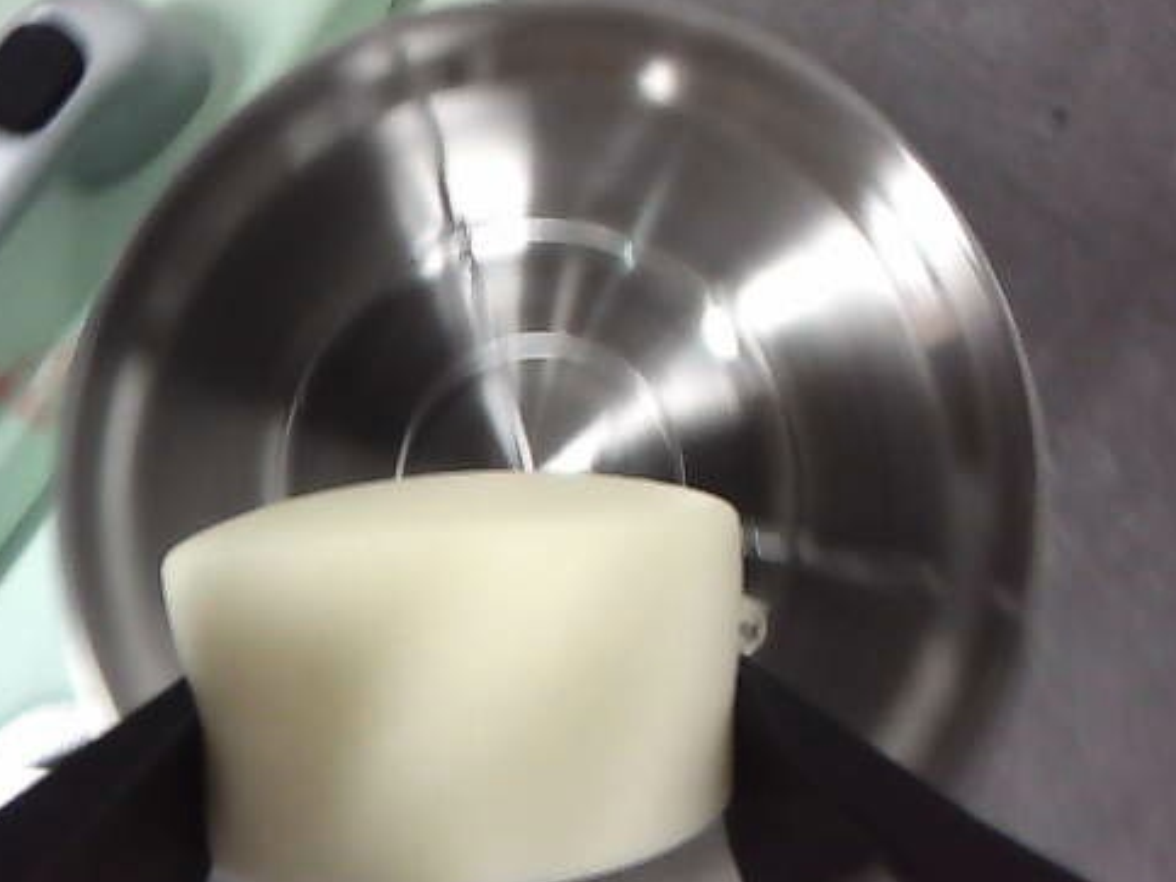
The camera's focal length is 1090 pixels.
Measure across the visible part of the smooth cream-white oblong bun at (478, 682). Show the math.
Physical span: about 5.1 cm
Opposite edges: (199, 708), (734, 659)
Apparent span = sqrt((734 - 199)^2 + (708 - 659)^2) = 537 px
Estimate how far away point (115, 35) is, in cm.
19.7
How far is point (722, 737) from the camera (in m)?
0.10
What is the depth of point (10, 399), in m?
0.23
